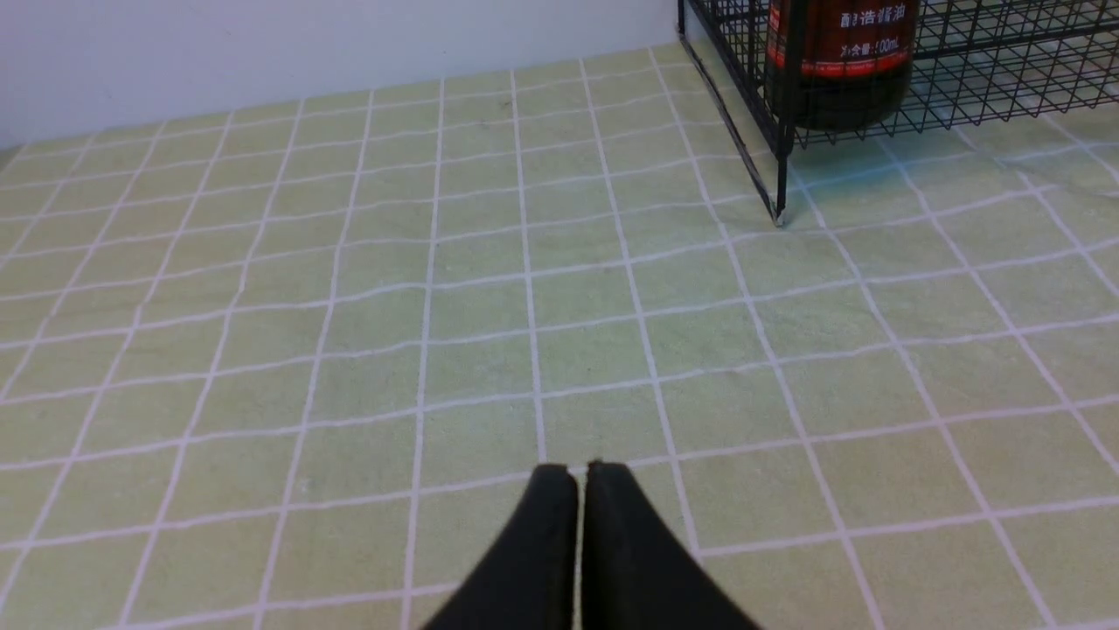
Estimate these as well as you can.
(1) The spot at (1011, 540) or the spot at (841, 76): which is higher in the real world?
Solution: The spot at (841, 76)
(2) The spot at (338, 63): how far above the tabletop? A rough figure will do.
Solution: 0.02 meters
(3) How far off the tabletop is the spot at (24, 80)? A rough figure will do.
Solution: 0.04 meters
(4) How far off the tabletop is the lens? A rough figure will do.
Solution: 0.24 meters
